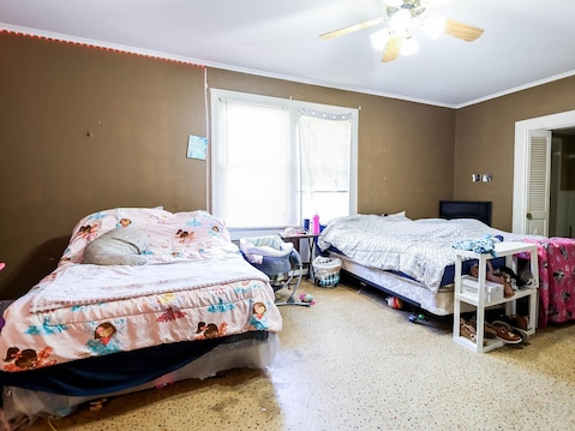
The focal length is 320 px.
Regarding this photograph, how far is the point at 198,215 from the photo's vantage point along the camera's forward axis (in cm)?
323

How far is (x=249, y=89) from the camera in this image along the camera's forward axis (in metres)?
3.76

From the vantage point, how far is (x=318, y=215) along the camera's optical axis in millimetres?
4149

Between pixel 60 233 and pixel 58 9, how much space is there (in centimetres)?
192

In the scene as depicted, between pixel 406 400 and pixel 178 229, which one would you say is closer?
pixel 406 400

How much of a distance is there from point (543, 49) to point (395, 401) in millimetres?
3416

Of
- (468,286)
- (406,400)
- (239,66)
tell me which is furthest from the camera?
(239,66)

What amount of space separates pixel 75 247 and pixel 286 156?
2.31 metres

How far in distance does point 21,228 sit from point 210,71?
2.36 metres

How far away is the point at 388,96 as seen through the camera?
445 cm

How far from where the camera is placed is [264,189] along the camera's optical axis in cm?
390

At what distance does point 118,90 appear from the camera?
3321mm

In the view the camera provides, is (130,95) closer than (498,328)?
No

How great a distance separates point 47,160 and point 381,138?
381 cm

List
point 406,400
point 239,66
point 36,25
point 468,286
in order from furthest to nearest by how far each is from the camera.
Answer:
1. point 239,66
2. point 36,25
3. point 468,286
4. point 406,400

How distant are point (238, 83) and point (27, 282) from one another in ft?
9.38

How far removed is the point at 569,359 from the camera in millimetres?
2033

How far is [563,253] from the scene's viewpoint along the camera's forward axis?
2.52 m

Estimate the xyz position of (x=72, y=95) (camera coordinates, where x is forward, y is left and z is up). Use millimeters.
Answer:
(3196, 2007, 1138)

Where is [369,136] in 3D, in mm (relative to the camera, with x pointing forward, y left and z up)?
(4372, -1144, 1102)

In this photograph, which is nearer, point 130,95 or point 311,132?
point 130,95

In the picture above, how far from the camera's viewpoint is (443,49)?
116 inches

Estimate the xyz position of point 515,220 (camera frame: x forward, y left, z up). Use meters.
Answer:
(4.04, -3.02, -0.06)
